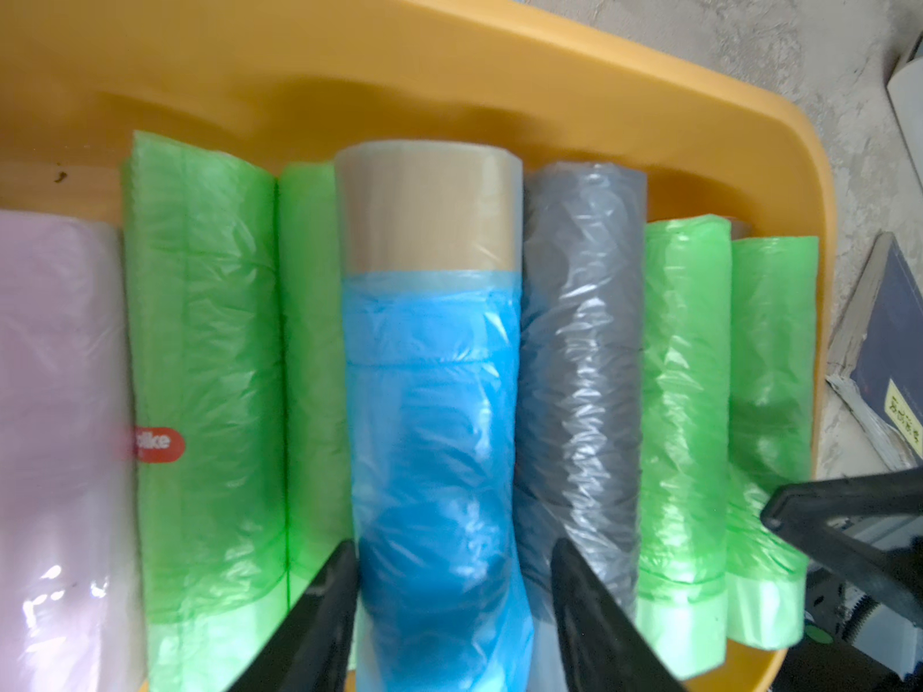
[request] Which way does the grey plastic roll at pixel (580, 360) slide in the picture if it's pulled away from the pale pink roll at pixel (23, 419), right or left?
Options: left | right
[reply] right
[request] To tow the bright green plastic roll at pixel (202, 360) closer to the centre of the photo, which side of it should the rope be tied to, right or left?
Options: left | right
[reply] right
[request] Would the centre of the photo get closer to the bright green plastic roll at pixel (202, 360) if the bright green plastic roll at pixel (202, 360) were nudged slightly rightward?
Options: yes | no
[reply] yes
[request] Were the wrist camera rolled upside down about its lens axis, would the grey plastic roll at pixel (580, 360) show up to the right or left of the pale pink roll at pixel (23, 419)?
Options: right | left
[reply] left
